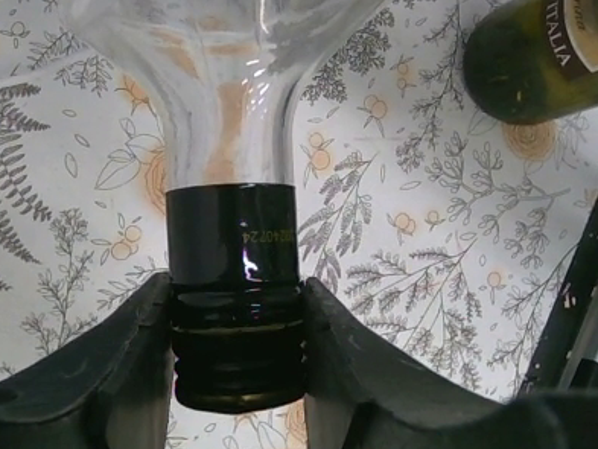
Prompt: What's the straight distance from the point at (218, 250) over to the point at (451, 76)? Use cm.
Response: 28.5 centimeters.

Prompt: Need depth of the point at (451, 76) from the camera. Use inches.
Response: 14.4 inches.

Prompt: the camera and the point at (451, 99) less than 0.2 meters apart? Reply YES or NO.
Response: NO.

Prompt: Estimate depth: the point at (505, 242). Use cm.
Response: 37.3 centimeters.

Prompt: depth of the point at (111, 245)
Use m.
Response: 0.292 meters.

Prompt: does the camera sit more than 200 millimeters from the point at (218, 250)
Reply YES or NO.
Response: NO.

